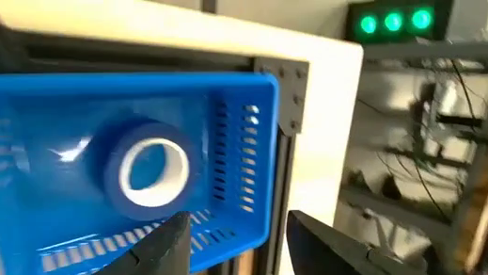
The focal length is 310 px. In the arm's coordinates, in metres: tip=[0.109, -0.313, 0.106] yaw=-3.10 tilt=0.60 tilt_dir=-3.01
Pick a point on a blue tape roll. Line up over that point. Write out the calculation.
Blue tape roll: at (147, 203)
Going straight down, the gripper lands at: (133, 155)
Error right in the picture ≈ 0.000 m
Error up in the picture ≈ -0.027 m
Picture right, in the arm's axes = (cos(yaw), sin(yaw)) = (cos(-3.10), sin(-3.10)) = (-0.999, -0.042)
Picture up, in the arm's axes = (-sin(yaw), cos(yaw)) = (0.042, -0.999)
Move = error right · picture right + error up · picture up = 0.000 · (-0.999, -0.042) + (-0.027) · (0.042, -0.999) = (-0.001, 0.027) m
Goal = tip + move = (0.109, -0.313) + (-0.001, 0.027) = (0.108, -0.286) m
Length of the move = √((-0.001)² + 0.027²) = 0.027 m
Lined up before moving (within 0.02 m)? 0.027 ≥ 0.02, so no
